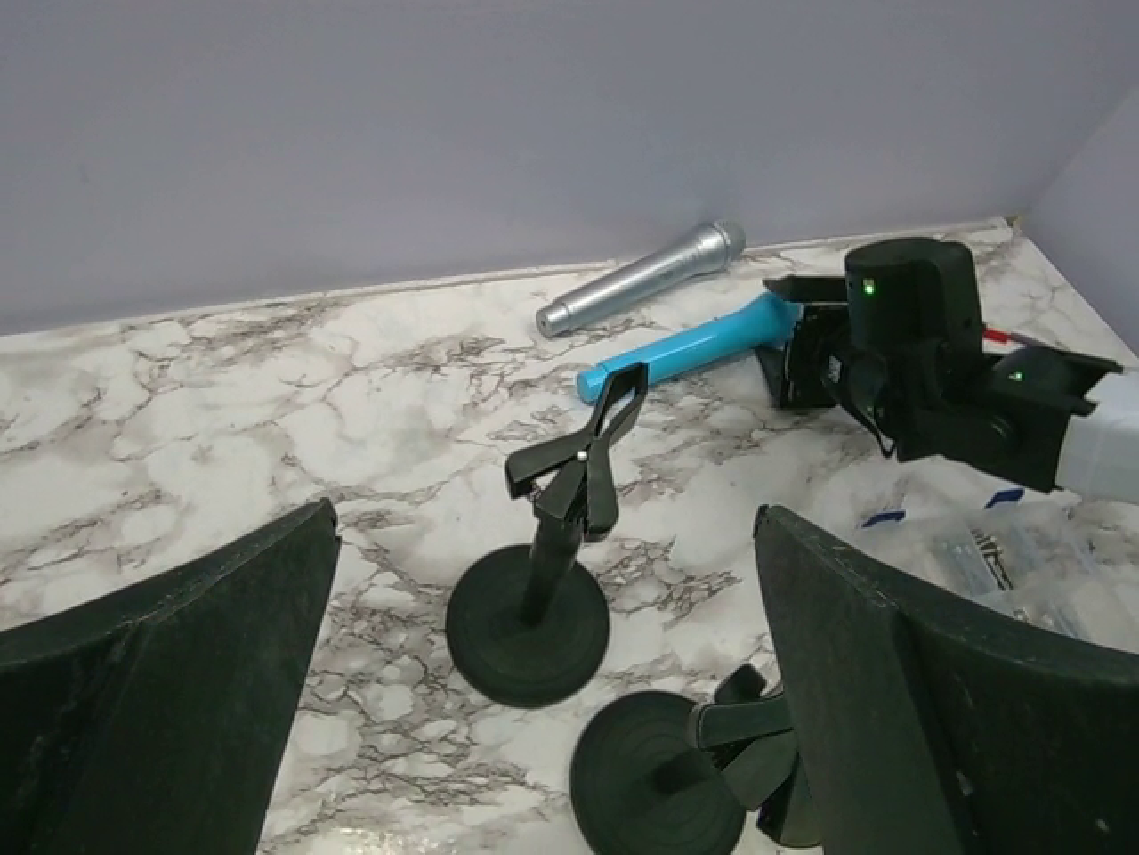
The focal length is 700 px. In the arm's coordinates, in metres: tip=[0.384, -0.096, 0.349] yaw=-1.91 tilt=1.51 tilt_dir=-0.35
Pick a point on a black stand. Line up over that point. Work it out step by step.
Black stand: at (527, 610)
Spot straight below the gripper: (475, 794)
Error right in the picture ≈ 0.024 m
Error up in the picture ≈ 0.100 m
Picture right, in the arm's axes = (cos(yaw), sin(yaw)) = (cos(-1.91), sin(-1.91)) = (-0.333, -0.943)
Picture up, in the arm's axes = (-sin(yaw), cos(yaw)) = (0.943, -0.333)
Move = error right · picture right + error up · picture up = 0.024 · (-0.333, -0.943) + 0.100 · (0.943, -0.333) = (0.086, -0.056) m
Target = tip + move = (0.384, -0.096) + (0.086, -0.056) = (0.470, -0.152) m
Length of the move = √(0.086² + (-0.056)²) = 0.103 m
Lined up before the move (within 0.02 m)? 0.103 ≥ 0.02, so no
